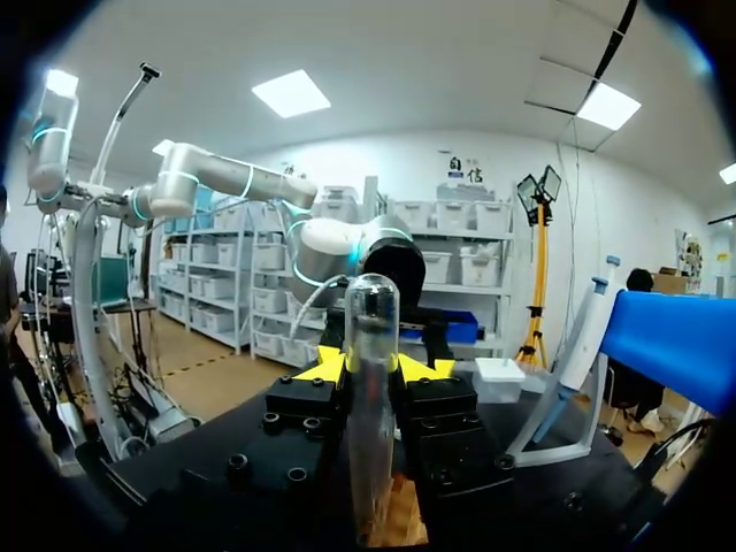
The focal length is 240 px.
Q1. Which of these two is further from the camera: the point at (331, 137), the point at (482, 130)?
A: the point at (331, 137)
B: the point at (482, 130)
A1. A: the point at (331, 137)

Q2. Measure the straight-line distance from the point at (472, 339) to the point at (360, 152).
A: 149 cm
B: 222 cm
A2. B: 222 cm

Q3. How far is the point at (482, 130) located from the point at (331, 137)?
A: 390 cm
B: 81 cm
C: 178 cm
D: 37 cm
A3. C: 178 cm

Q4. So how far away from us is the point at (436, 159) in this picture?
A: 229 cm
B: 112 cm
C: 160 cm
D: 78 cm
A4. A: 229 cm

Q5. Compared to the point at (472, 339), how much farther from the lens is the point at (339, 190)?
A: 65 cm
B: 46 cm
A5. B: 46 cm

